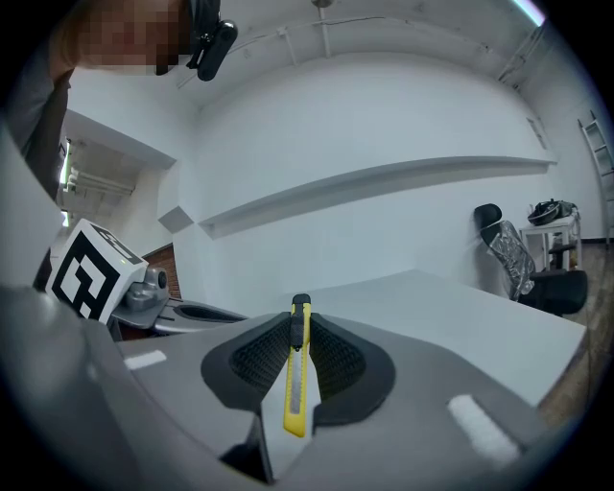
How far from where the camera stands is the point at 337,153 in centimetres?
86.1

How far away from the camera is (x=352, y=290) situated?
0.832m

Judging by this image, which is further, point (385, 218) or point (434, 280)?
point (385, 218)

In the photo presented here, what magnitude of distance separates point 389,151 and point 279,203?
2.836ft

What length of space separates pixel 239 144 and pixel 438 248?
1.774 meters

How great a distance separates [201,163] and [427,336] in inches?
73.01

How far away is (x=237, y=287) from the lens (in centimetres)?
116.0

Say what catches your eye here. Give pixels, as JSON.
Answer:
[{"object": "yellow utility knife", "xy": [298, 369]}]

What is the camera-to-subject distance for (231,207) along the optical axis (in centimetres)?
101.6

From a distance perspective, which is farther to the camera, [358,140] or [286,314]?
[358,140]

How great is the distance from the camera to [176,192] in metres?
0.945

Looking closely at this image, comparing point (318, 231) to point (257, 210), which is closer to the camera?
point (318, 231)

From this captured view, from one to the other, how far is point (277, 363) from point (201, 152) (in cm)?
173.9

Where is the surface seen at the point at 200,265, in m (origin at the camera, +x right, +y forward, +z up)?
(-0.868, 1.050, -0.198)

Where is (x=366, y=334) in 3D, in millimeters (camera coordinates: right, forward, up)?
(34, 68, -51)

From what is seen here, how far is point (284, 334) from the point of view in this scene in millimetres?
96

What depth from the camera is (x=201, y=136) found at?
3.747 ft

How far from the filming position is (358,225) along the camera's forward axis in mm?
968
